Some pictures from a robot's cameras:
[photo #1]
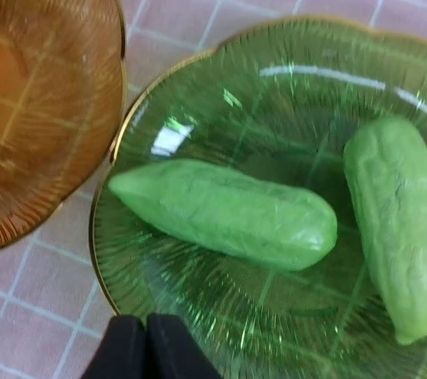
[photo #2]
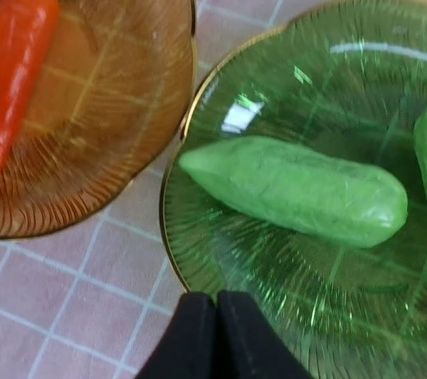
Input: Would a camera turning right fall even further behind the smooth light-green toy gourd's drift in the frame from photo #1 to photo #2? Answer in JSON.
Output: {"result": "no"}
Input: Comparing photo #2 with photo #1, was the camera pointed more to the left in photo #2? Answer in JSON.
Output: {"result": "yes"}
